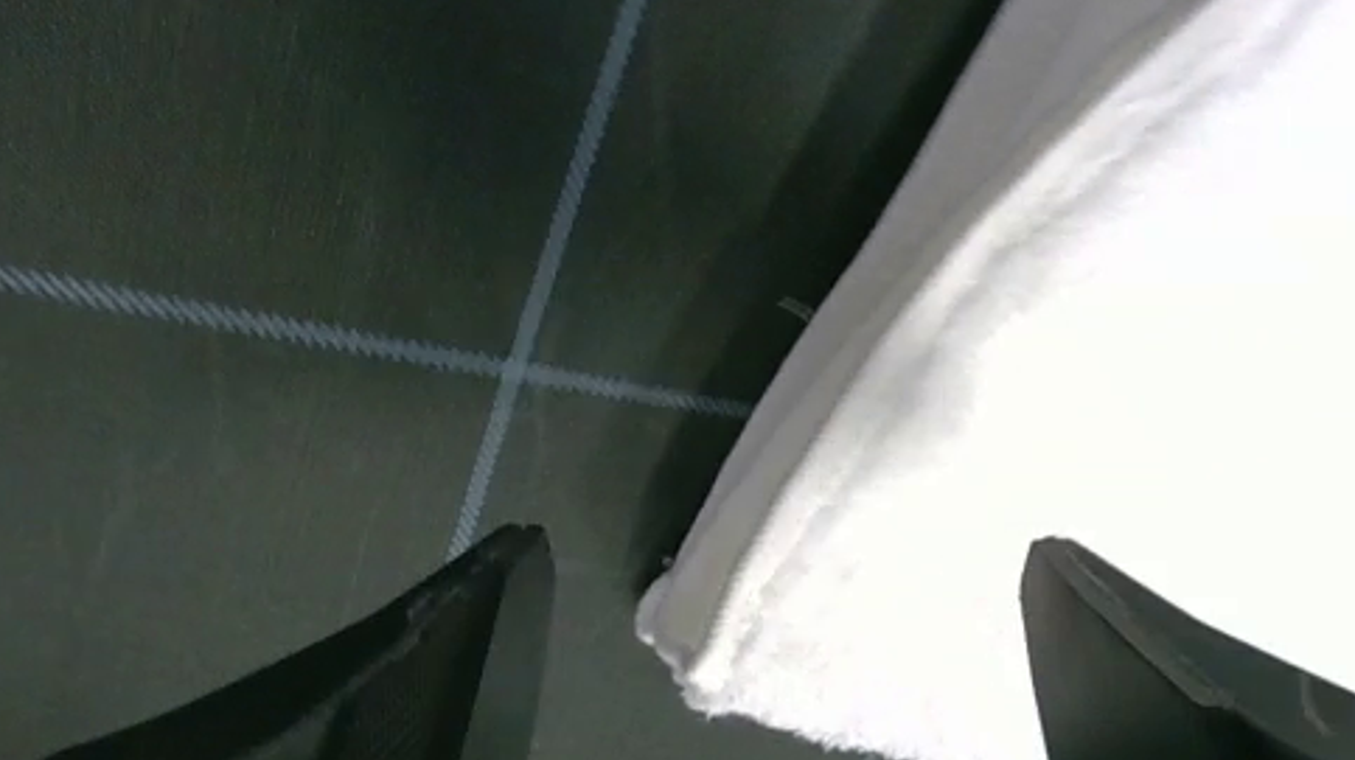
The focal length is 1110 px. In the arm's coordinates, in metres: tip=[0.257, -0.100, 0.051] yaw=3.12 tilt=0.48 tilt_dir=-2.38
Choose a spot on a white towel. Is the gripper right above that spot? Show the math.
White towel: at (1277, 279)
Going straight down, the gripper lands at: (747, 491)
Error right in the image ≈ 0.092 m
Error up in the image ≈ 0.020 m
Image right, in the arm's axes = (cos(yaw), sin(yaw)) = (cos(3.12), sin(3.12)) = (-1.000, 0.022)
Image up, in the arm's axes = (-sin(yaw), cos(yaw)) = (-0.022, -1.000)
Move = error right × image right + error up × image up = 0.092 × (-1.000, 0.022) + 0.020 × (-0.022, -1.000) = (-0.092, -0.018) m
Target = tip + move = (0.257, -0.100) + (-0.092, -0.018) = (0.165, -0.118) m
Distance to move = √((-0.092)² + (-0.018)²) = 0.094 m
Lined up (within 0.02 m)? 0.094 ≥ 0.02, so no
